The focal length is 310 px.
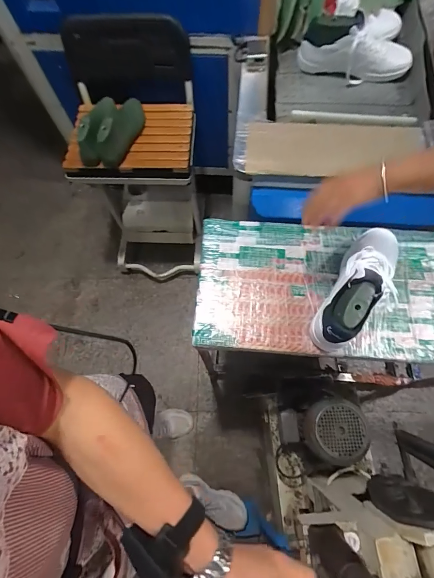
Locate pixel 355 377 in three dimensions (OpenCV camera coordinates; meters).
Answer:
(0.549, 0.351, 1.222)

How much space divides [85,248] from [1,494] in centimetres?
155.8

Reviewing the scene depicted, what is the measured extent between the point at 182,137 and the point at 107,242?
2.496 ft

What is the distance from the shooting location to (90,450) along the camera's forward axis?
12.11 inches

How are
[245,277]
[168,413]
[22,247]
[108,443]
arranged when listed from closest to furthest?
1. [108,443]
2. [245,277]
3. [168,413]
4. [22,247]

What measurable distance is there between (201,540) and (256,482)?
109.9 centimetres

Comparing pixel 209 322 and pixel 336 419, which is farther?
pixel 336 419

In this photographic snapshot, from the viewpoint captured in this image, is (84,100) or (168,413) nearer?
(84,100)

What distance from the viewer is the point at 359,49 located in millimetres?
818

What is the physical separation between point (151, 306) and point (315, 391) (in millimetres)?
814

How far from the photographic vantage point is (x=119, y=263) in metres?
1.464

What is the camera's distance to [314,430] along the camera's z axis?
82.6 cm

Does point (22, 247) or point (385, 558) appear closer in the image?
point (385, 558)

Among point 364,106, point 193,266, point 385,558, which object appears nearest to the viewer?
point 385,558

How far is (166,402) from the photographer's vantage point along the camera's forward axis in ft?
4.260

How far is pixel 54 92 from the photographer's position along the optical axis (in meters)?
1.053

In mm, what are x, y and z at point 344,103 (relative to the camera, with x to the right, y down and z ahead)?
(385, -563, 933)

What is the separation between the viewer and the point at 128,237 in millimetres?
1443

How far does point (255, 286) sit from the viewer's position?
71.6 cm

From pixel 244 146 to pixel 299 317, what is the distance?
0.452 metres

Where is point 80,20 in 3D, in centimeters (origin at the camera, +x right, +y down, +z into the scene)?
(-41.1, -80.6, 92.3)

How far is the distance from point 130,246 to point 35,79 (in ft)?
2.268

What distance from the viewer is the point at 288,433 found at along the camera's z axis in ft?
3.013
